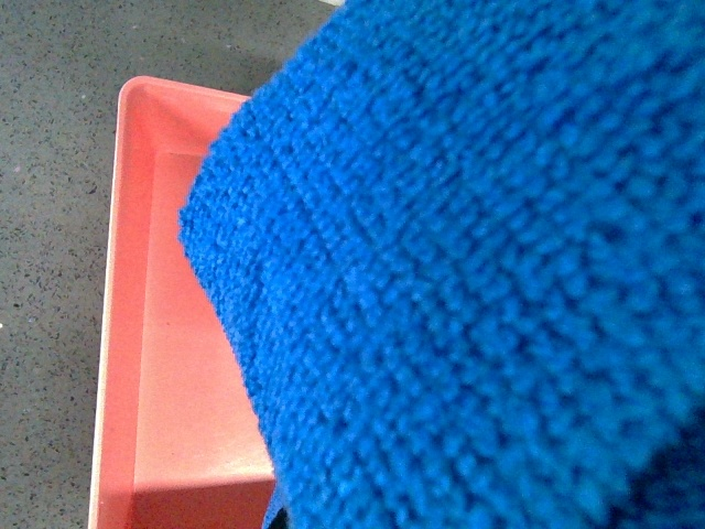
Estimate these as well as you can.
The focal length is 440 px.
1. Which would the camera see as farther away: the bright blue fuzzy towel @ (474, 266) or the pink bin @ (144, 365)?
pink bin
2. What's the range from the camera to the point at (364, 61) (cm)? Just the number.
7.5
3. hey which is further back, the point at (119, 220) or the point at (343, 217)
point at (119, 220)
